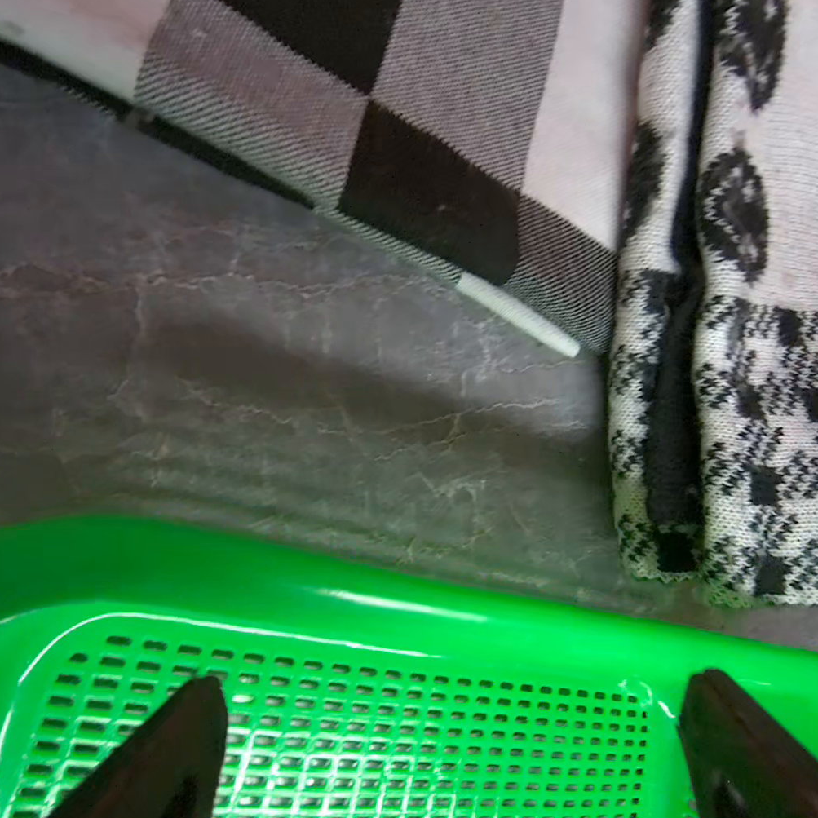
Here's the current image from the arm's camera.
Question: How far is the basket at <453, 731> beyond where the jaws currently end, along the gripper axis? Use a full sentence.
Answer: The forward distance from the fingertips along the approach axis to the basket at <453, 731> is 90 mm.

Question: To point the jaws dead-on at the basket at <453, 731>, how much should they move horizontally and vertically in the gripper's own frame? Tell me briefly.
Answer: Go 1 mm to the left and 148 mm down.

